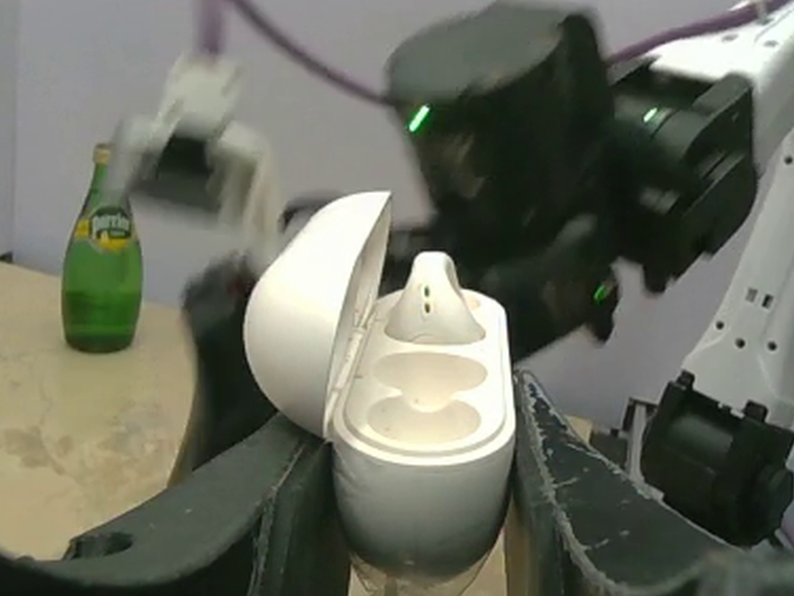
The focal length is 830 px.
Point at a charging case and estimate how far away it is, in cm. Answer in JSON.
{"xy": [400, 375], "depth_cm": 11.3}
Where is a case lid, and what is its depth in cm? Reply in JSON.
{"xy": [315, 299], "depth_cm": 10.4}
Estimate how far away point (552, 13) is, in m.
0.256
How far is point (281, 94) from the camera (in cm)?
84.5
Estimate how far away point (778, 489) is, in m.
0.482
